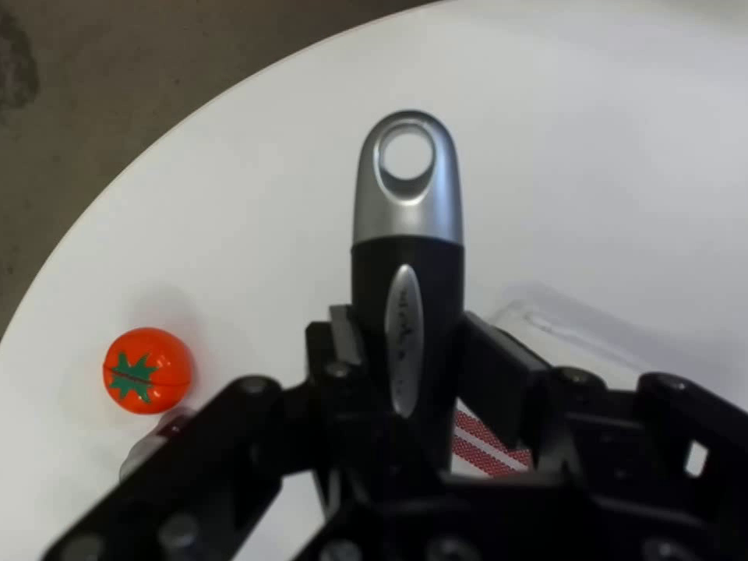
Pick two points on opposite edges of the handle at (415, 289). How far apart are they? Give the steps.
True size ≈ 2.9 cm
Endpoints: (352, 289), (462, 289)
Size in the image = 462 − 352 = 110 px
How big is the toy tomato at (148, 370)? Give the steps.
True size ≈ 5.8 cm
Endpoints: (103, 370), (191, 370)
Size in the image = 191 − 103 = 88 px
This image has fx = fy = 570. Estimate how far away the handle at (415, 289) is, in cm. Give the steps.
Distance = focal length × true size ÷ size in the image = 570 × 2.9 ÷ 110 = 15.0 cm
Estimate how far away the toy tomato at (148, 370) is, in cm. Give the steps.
Distance = focal length × true size ÷ size in the image = 570 × 5.8 ÷ 88 = 37.6 cm
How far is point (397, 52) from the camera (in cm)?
36.0
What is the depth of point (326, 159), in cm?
37.6
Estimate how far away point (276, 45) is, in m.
1.188
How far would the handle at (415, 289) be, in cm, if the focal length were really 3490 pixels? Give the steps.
Distance = focal length × true size ÷ size in the image = 3490 × 2.9 ÷ 110 = 92.0 cm
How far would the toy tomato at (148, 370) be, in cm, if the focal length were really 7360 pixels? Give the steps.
Distance = focal length × true size ÷ size in the image = 7360 × 5.8 ÷ 88 = 485.1 cm
